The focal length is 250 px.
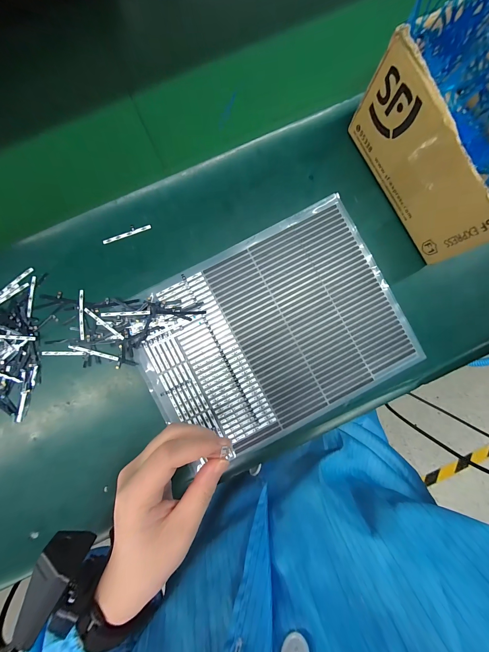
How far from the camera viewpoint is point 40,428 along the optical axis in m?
0.292

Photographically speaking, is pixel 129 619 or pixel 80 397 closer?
pixel 129 619

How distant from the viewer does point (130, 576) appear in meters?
0.174

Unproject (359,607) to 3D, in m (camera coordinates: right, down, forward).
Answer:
(0.075, 0.184, 0.160)

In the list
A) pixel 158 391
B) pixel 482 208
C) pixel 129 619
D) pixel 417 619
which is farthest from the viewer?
pixel 158 391

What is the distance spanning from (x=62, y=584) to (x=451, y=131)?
0.465 m

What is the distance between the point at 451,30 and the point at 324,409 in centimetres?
40.4

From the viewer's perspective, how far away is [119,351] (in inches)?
11.40

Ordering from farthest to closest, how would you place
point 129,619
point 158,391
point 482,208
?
point 158,391 → point 482,208 → point 129,619

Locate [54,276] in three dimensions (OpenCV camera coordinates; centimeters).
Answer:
(-22.9, -6.0, 29.6)

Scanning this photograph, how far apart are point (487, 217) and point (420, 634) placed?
30.4 cm

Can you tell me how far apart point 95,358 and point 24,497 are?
187 mm

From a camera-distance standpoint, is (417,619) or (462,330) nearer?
(417,619)

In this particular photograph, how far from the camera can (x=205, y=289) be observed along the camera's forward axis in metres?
0.298

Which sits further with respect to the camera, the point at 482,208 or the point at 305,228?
the point at 305,228

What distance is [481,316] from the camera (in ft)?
0.987

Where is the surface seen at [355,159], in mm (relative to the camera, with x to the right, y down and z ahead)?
(139, -210, 309)

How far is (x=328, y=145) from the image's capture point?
308 millimetres

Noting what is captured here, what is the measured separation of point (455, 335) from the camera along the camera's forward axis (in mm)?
308

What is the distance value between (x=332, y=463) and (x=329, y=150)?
37.0 centimetres

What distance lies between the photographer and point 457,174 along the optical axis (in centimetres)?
22.1

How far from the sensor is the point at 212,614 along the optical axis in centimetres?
18.7

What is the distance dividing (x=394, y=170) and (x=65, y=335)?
427 mm
